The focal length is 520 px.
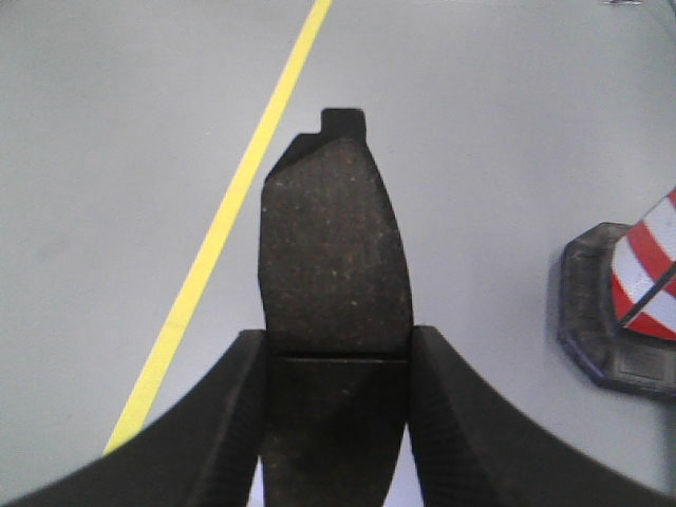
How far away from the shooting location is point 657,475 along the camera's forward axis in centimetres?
92.6

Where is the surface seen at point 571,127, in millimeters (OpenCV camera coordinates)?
(618, -285, 1390)

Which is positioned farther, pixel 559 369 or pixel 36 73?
pixel 36 73

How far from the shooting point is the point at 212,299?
1207mm

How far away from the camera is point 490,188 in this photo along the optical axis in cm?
130.8

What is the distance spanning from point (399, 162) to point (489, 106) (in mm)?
316

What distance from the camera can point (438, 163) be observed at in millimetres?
1370

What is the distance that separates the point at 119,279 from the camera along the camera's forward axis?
1.264 m

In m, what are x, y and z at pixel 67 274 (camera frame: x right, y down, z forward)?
(-0.654, 0.093, 1.291)

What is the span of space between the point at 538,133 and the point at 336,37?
71.8 centimetres

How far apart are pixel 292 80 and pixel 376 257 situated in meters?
1.567

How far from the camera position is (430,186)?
1331 mm

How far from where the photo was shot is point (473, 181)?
4.350 feet

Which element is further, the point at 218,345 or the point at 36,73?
the point at 36,73

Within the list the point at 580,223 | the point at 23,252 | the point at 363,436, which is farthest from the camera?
the point at 23,252

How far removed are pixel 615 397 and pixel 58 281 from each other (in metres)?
1.245

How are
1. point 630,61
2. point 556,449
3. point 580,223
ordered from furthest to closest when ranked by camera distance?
point 630,61
point 580,223
point 556,449

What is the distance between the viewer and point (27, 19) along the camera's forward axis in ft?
6.488

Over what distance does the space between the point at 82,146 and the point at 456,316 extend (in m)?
1.160

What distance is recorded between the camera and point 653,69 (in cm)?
147.9

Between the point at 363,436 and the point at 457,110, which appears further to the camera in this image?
the point at 457,110

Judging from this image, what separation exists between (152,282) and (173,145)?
0.446 m

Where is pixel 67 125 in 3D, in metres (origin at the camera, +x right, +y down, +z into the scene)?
(-0.812, -0.334, 1.605)
